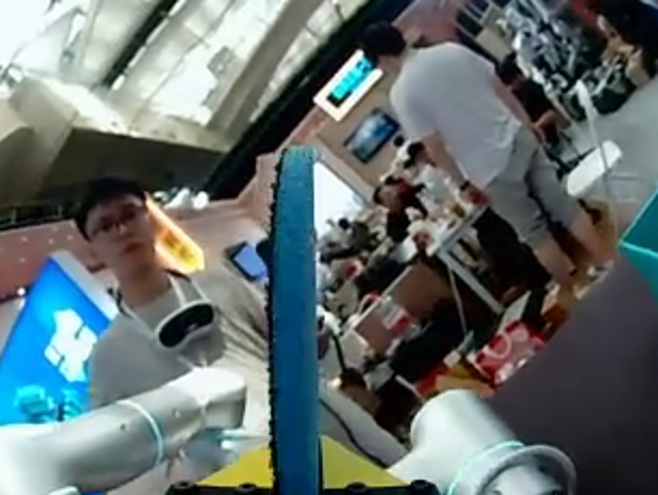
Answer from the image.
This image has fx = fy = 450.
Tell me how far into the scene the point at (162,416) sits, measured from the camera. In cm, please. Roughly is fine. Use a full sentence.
Looking through the camera, the point at (162,416) is about 52cm away.
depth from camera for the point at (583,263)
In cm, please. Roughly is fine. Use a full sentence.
In this image, the depth of the point at (583,263) is roughly 225cm.
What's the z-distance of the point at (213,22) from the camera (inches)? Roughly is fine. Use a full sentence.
The point at (213,22) lies at roughly 221in from the camera.
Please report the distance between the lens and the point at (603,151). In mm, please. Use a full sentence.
The depth of the point at (603,151) is 2015mm.
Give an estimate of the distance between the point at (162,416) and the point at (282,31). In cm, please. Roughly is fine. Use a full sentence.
As the crow flies, the point at (162,416) to the point at (282,31) is 656cm.
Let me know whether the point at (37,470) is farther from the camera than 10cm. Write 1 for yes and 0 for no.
1
